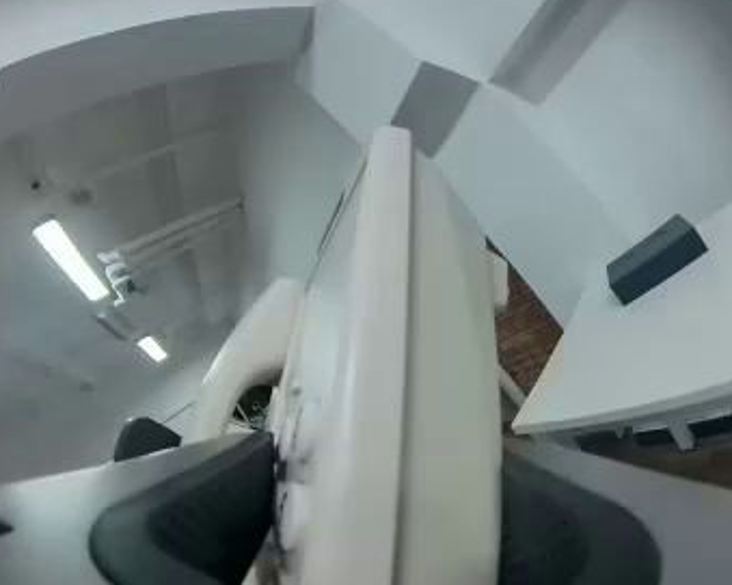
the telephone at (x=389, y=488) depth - 57mm
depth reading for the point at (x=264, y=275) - 3123mm
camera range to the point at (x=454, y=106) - 938mm
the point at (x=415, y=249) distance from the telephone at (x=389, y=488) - 57mm
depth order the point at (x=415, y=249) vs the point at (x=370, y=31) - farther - the point at (x=370, y=31)
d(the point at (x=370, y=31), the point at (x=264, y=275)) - 2575mm
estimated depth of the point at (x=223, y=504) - 67mm
